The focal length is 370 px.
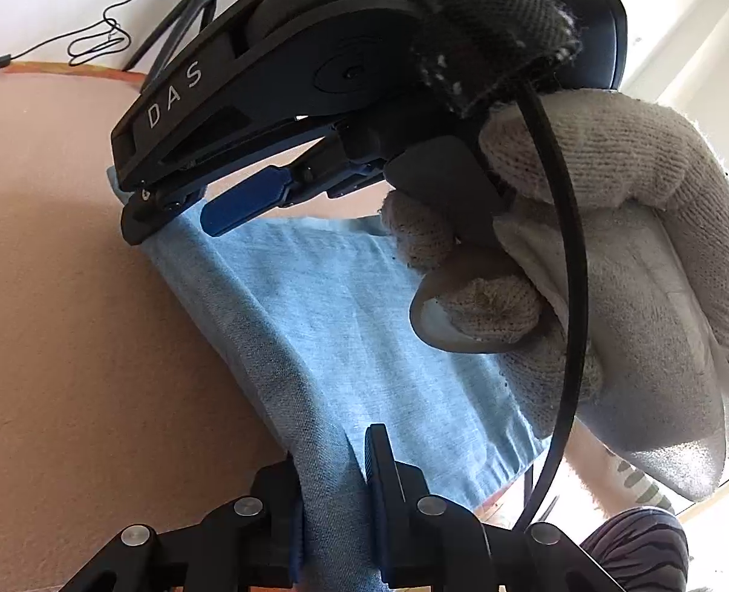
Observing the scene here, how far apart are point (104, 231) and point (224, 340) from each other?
0.520 feet

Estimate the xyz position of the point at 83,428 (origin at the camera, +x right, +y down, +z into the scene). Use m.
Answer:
(-0.120, 0.053, 0.119)

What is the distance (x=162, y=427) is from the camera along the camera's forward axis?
0.144 metres

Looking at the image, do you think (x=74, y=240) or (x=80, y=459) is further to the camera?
(x=74, y=240)

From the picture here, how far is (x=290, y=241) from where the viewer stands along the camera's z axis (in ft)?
0.772

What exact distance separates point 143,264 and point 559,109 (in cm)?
22.6

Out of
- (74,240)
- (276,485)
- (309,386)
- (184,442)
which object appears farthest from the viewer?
(74,240)

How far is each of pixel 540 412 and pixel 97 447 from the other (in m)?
0.166

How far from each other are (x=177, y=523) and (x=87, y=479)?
0.042 m

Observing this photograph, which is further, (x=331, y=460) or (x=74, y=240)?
(x=74, y=240)

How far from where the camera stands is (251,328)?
120mm

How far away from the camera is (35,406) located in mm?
110

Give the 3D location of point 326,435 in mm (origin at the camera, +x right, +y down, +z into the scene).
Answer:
(-10, 39, 100)

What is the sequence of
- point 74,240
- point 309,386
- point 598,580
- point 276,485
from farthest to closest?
point 74,240 > point 309,386 > point 276,485 > point 598,580

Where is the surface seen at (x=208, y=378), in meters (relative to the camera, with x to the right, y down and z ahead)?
(-0.080, 0.041, 0.177)

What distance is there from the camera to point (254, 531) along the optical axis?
6.8 centimetres

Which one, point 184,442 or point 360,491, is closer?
point 360,491

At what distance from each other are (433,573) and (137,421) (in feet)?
0.463

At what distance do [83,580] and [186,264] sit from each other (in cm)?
11.9

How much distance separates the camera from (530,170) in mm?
58

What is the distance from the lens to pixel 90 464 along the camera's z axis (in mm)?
111

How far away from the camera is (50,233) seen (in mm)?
174

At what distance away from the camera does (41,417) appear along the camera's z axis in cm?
10.8
